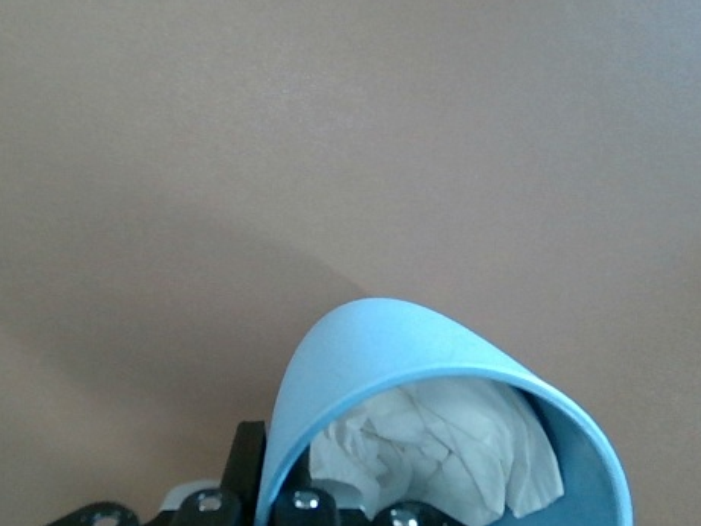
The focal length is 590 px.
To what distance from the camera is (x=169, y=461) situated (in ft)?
0.777

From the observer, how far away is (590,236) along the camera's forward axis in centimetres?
24.7

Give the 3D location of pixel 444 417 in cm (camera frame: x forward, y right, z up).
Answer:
(15.5, 2.4, -4.0)

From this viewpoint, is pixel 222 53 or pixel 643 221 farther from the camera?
pixel 643 221

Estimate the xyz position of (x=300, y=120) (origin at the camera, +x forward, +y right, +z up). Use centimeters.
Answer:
(23.3, -2.0, 5.7)

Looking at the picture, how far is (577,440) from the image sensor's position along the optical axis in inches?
5.76

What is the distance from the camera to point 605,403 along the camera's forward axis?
25.2 cm

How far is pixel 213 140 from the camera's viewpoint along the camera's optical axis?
230 millimetres

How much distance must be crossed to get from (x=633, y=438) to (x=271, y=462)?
18.7cm

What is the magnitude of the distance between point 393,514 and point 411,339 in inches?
1.84

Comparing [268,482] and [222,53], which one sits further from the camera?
[222,53]

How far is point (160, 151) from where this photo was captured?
22.9 centimetres

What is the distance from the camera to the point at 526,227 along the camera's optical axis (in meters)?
0.244

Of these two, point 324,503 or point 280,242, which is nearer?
point 324,503

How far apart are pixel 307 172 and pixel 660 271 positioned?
0.150m

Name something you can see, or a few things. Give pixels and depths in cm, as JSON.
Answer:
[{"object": "crumpled white paper", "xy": [441, 455], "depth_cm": 15.5}]

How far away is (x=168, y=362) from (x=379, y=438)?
0.112 m

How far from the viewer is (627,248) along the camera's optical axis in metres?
0.249
